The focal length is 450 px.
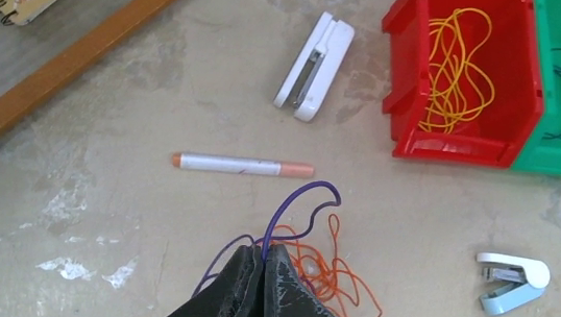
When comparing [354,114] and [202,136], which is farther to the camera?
[354,114]

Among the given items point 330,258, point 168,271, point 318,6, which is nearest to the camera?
point 168,271

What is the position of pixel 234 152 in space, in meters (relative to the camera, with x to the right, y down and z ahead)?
(-0.041, -0.005, 0.401)

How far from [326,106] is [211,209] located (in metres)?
0.147

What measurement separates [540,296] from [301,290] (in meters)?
0.430

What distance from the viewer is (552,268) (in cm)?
44.0

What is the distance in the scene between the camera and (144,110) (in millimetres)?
393

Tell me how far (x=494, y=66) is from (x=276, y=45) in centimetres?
21.7

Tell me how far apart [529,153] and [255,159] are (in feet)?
0.836

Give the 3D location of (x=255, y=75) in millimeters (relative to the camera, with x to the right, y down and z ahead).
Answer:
(-23, -77, 424)

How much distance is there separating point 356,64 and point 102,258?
294 mm

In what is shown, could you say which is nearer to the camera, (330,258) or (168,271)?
(168,271)

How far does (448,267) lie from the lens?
1.367ft

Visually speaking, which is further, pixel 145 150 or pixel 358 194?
pixel 358 194

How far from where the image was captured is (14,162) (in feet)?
1.180

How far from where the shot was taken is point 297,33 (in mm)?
445

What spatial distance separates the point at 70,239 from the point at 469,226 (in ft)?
1.184

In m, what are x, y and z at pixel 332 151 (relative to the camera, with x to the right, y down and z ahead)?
(0.049, -0.006, 0.421)

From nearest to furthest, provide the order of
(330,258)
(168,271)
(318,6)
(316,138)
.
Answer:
(168,271), (330,258), (316,138), (318,6)

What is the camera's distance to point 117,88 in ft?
1.288

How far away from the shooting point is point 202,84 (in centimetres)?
41.1

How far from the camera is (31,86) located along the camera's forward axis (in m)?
0.354

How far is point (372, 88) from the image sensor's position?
448 mm
